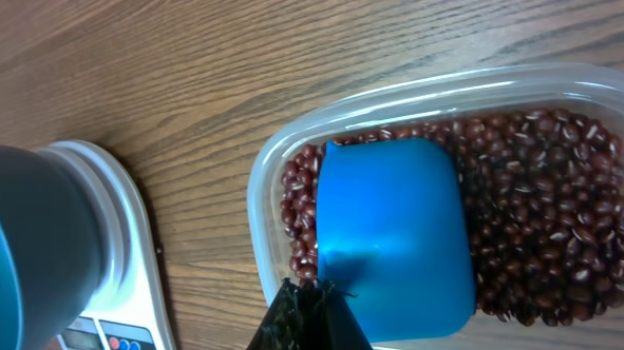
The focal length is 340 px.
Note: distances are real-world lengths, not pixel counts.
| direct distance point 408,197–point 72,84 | 0.322 metres |
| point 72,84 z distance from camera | 0.306 metres |
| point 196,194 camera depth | 0.264 metres |
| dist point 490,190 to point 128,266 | 0.268 metres |
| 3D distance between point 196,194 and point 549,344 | 0.243 metres |
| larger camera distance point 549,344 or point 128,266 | point 128,266 |
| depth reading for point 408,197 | 0.118 metres |
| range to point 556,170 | 0.128 metres |
